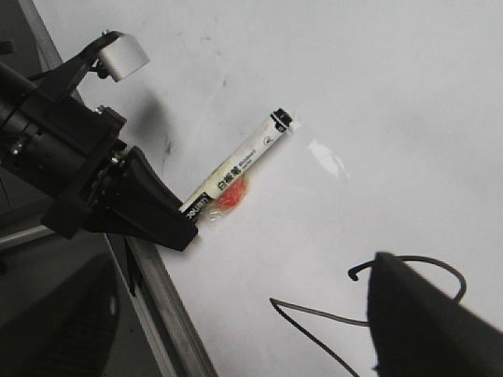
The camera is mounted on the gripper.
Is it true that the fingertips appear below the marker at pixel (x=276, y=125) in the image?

Yes.

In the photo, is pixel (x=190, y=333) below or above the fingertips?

Below.

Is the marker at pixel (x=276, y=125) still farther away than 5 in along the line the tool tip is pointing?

Yes.

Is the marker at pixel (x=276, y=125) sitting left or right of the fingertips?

Right.

